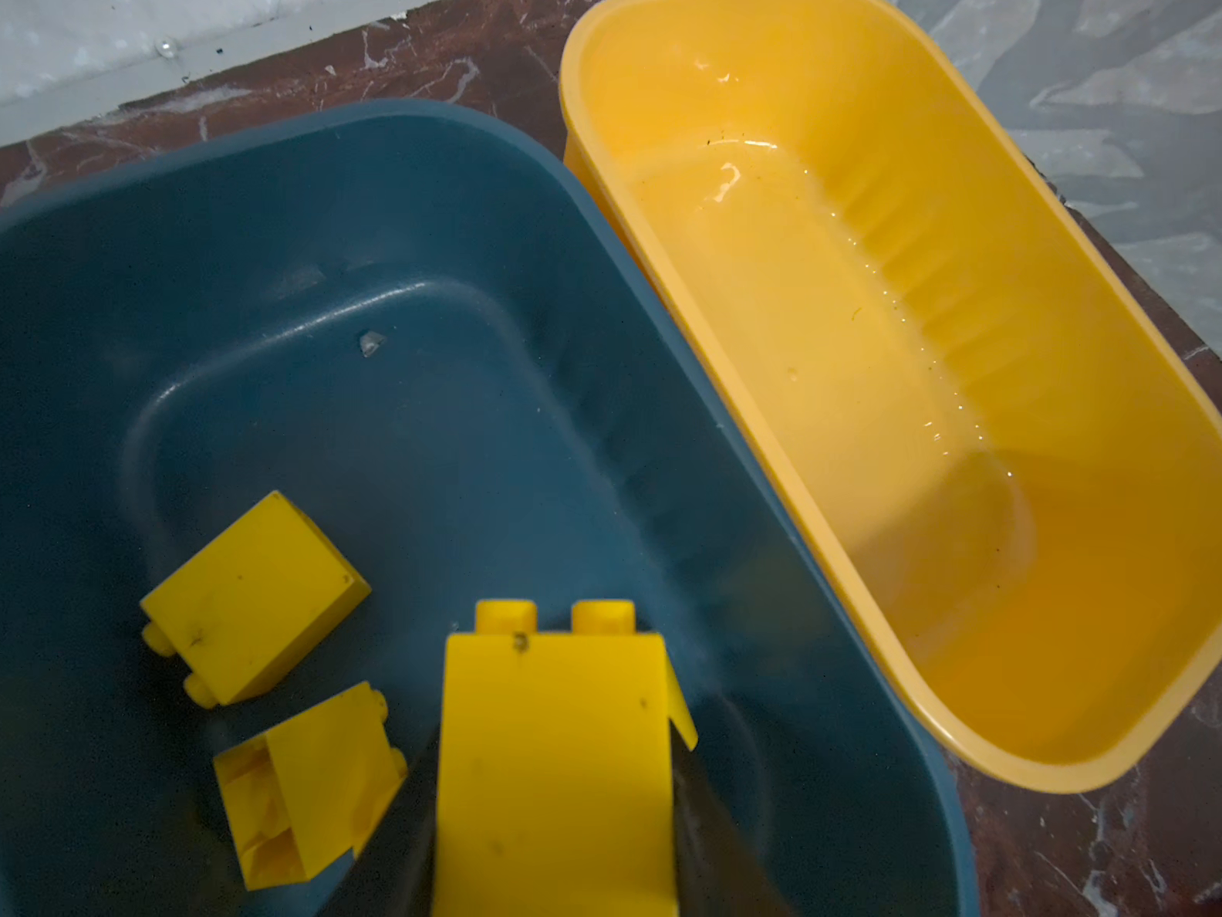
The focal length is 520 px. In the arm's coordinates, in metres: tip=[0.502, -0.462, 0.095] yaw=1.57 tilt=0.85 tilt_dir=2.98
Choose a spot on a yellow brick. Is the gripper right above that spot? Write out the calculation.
Yellow brick: pixel (552, 698)
Where the gripper would land: (550, 752)
Error right in the image ≈ -0.004 m
Error up in the image ≈ 0.009 m
Image right, in the arm's axes = (cos(yaw), sin(yaw)) = (cos(1.57), sin(1.57)) = (0.001, 1.000)
Image up, in the arm's axes = (-sin(yaw), cos(yaw)) = (-1.000, 0.001)
Move = error right × image right + error up × image up = -0.004 × (0.001, 1.000) + 0.009 × (-1.000, 0.001) = (-0.009, -0.004) m
Target = tip + move = (0.502, -0.462) + (-0.009, -0.004) = (0.493, -0.466) m
Length of the move = √((-0.009)² + (-0.004)²) = 0.010 m
Lined up (within 0.02 m)? 0.010 < 0.02, so yes
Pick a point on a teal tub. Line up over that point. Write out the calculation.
Teal tub: pixel (56, 312)
Where the gripper would land: (550, 752)
Error right in the image ≈ -0.117 m
Error up in the image ≈ 0.090 m
Image right, in the arm's axes = (cos(yaw), sin(yaw)) = (cos(1.57), sin(1.57)) = (0.001, 1.000)
Image up, in the arm's axes = (-sin(yaw), cos(yaw)) = (-1.000, 0.001)
Move = error right × image right + error up × image up = -0.117 × (0.001, 1.000) + 0.090 × (-1.000, 0.001) = (-0.090, -0.117) m
Target = tip + move = (0.502, -0.462) + (-0.090, -0.117) = (0.412, -0.579) m
Length of the move = √((-0.090)² + (-0.117)²) = 0.148 m
Lined up already (within 0.02 m)? 0.148 ≥ 0.02, so no
